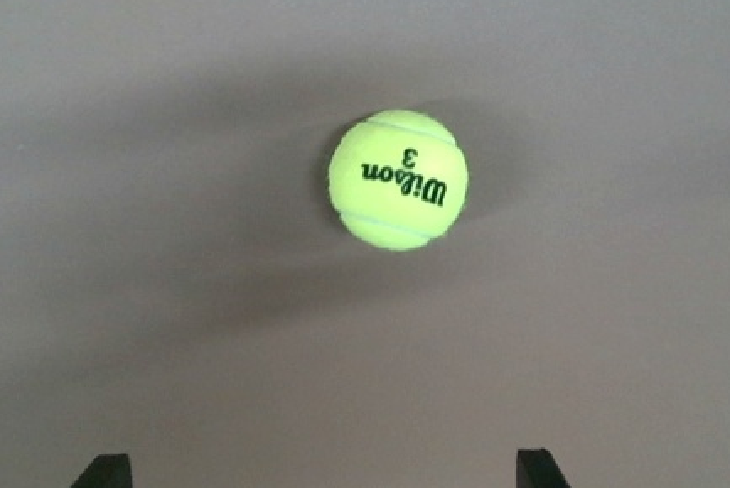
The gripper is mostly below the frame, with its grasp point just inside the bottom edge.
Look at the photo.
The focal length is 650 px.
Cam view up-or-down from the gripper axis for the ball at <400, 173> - up
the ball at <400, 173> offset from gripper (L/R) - right by 1.1 inches
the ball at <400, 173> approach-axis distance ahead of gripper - 5.6 inches
